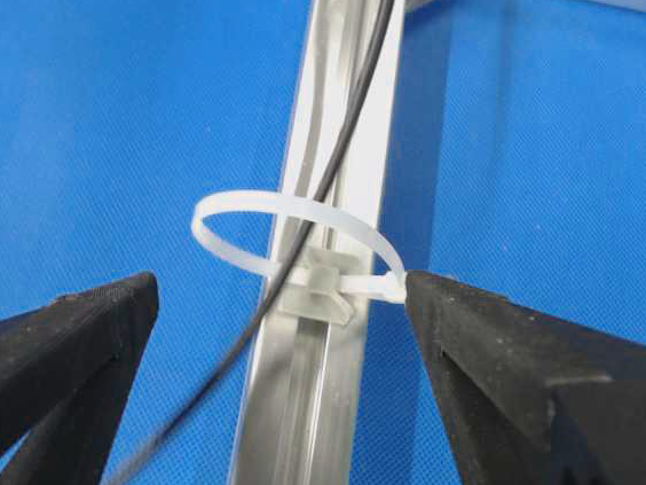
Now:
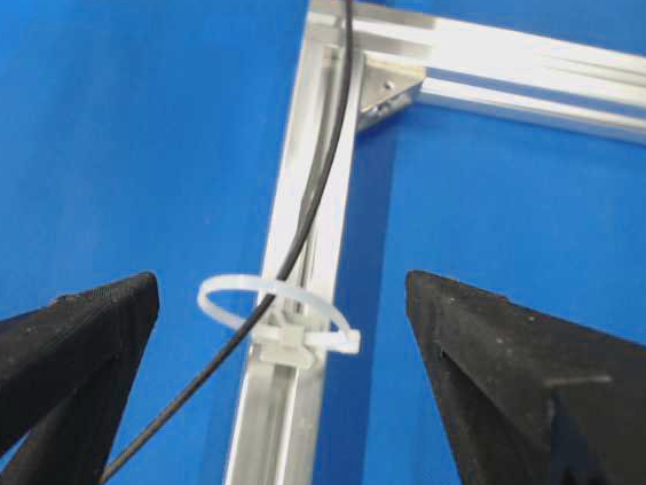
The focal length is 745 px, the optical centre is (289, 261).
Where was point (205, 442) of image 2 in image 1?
[207, 416]
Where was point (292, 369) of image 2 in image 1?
[322, 325]
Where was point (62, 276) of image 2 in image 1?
[20, 200]
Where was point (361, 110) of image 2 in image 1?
out of view
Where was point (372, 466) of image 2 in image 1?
[425, 447]
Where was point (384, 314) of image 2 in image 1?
[438, 250]
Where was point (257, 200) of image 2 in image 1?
[273, 102]
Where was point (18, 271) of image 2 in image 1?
out of view
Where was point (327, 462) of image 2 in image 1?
[365, 443]
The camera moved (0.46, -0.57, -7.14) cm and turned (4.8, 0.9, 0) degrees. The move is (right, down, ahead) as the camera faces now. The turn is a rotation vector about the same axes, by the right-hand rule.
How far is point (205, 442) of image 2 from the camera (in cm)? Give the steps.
In image 1: (207, 416)
Lens distortion: small
Corrected for the turn = (207, 416) rotated by (-4.8, -0.9, 0) degrees = (193, 483)
Shift in y = 483 - 442 = 41 px
Pixels from centre = 483 - 261 = 222 px
Depth = (focal length · move down - pixels from centre · move ahead) / shift = (745 · (-0.57) - 222 · (-7.14)) / 41 = (-424.65 - (-1585.08)) / 41 = 1160.43 / 41 = 28.3 cm
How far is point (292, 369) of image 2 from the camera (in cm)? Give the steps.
In image 1: (322, 325)
Lens distortion: small
Corrected for the turn = (322, 325) rotated by (-4.8, -0.9, 0) degrees = (311, 388)
Shift in x = 311 - 292 = 19 px
Pixels from centre = 311 - 289 = 22 px
Depth = (focal length · move right - pixels from centre · move ahead) / shift = (745 · 0.46 - 22 · (-7.14)) / 19 = (342.7 - (-157.08)) / 19 = 499.78 / 19 = 26.3 cm
